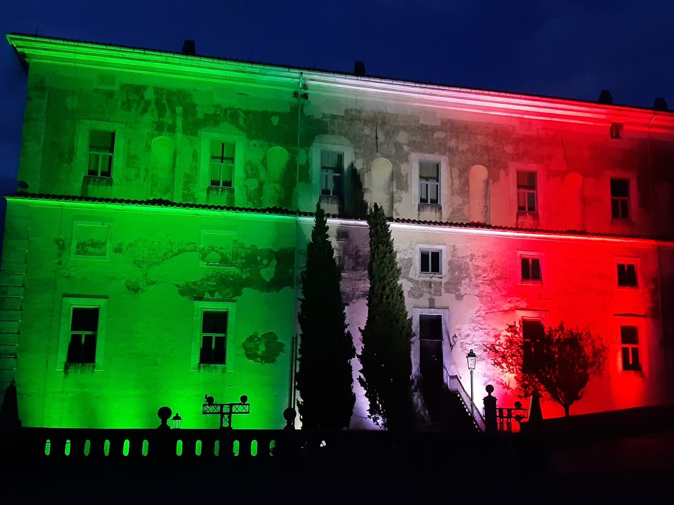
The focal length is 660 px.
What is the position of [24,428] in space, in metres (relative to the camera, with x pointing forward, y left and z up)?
(12.34, 5.67, -3.19)

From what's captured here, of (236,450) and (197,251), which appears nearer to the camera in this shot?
(236,450)

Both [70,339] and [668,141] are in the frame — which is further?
[668,141]

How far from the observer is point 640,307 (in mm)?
23690

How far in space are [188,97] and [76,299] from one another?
24.3 ft

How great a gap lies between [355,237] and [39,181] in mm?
9997

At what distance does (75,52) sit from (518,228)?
51.8 ft

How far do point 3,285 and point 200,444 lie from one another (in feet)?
33.1

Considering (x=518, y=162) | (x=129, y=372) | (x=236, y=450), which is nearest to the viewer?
(x=236, y=450)

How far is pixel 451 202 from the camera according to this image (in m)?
23.4

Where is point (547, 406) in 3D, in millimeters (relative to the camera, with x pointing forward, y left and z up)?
(22002, -7113, -5208)

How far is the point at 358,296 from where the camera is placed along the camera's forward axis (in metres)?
21.8

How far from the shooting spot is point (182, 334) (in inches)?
812

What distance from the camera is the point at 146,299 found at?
20.6m

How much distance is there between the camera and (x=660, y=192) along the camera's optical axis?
24.9 m

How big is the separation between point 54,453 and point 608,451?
12.7m

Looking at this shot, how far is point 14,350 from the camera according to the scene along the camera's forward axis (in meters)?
19.7

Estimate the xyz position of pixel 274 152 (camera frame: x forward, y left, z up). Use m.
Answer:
(22.45, 2.09, 3.38)

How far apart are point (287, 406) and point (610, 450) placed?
9.43 metres

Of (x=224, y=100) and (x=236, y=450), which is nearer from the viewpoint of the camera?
(x=236, y=450)

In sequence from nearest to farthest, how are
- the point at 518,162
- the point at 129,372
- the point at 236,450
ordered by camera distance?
the point at 236,450 → the point at 129,372 → the point at 518,162

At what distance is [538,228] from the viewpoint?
23.7 m

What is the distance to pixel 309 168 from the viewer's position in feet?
73.8
